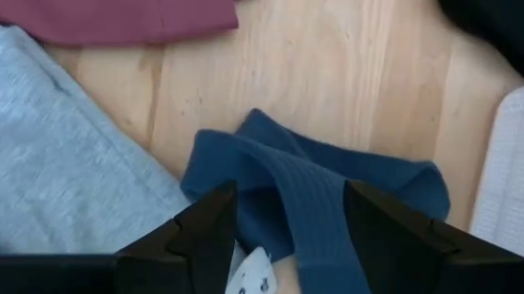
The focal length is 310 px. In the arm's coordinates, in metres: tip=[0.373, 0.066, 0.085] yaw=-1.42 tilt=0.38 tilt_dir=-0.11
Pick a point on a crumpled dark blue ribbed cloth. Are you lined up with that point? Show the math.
Crumpled dark blue ribbed cloth: pixel (320, 195)
Spot straight below the gripper: (275, 181)
Offset right in the image ≈ 0.025 m
Offset up in the image ≈ -0.009 m
Image right, in the arm's axes = (cos(yaw), sin(yaw)) = (cos(-1.42), sin(-1.42)) = (0.150, -0.989)
Image up, in the arm's axes = (-sin(yaw), cos(yaw)) = (0.989, 0.150)
Move = offset right * image right + offset up * image up = 0.025 * (0.150, -0.989) + (-0.009) * (0.989, 0.150) = (-0.005, -0.026) m
Goal = tip + move = (0.373, 0.066) + (-0.005, -0.026) = (0.368, 0.040) m
Distance to move = sqrt((-0.005)^2 + (-0.026)^2) = 0.026 m
Lined up (within 0.02 m)? 0.026 >= 0.02, so no
